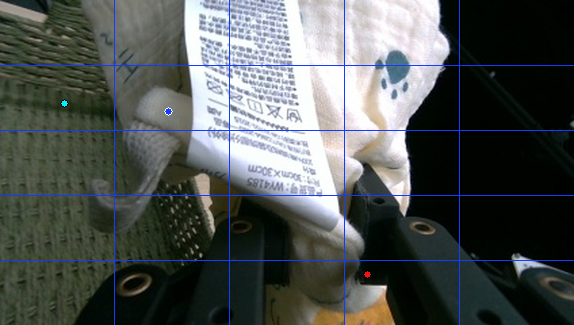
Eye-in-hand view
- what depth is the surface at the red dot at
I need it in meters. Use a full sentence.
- The depth at the surface at the red dot is 0.081 metres.
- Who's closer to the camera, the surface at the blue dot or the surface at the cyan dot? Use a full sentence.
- Of the surface at the cyan dot and the surface at the blue dot, the one nearer the lens is the surface at the blue dot.
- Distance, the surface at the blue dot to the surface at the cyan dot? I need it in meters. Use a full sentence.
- The surface at the cyan dot lies at a distance from the surface at the blue dot of about 0.298 metres.
